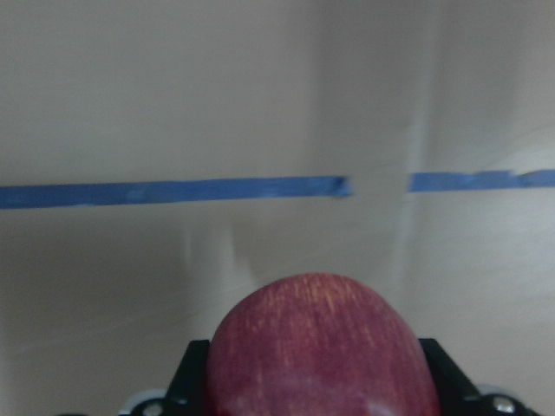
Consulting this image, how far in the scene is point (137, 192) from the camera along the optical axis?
194 mm

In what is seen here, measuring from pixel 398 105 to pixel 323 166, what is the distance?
1.84 inches

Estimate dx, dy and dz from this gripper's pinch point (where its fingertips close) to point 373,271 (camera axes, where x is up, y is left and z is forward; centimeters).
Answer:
(2.4, -3.8, 5.9)

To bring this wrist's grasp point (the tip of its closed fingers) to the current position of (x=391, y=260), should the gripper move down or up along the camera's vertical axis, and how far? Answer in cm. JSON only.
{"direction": "up", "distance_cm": 3.0}

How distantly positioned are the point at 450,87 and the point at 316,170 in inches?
2.99

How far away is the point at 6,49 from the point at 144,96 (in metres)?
0.060

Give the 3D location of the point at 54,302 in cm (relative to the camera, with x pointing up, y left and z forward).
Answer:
(-4.7, 11.4, 20.4)

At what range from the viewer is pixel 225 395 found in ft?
0.379

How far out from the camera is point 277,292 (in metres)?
0.132

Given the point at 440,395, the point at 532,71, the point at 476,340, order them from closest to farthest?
the point at 440,395 < the point at 532,71 < the point at 476,340

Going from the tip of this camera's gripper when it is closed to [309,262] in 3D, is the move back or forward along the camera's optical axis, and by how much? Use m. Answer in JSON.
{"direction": "forward", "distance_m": 0.053}

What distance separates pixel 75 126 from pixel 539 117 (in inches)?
8.94

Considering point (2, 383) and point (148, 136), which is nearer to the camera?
point (148, 136)

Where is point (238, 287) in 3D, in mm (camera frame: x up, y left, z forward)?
(-41, 22, 213)

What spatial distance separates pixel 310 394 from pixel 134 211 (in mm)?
128

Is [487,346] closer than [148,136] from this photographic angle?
No

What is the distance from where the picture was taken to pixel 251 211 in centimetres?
20.2

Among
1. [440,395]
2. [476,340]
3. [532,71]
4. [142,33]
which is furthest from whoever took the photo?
[476,340]

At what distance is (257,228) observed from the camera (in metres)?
0.205

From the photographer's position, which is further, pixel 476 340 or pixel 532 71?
pixel 476 340

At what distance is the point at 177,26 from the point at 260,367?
0.475ft

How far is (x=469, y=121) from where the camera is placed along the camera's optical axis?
20.2 centimetres

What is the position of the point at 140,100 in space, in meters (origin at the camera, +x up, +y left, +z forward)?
(0.049, 0.063, 0.183)

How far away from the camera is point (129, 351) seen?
0.216 meters

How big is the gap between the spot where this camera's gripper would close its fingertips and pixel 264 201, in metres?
0.077

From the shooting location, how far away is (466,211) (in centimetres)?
21.5

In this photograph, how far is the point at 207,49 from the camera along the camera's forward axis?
0.180 metres
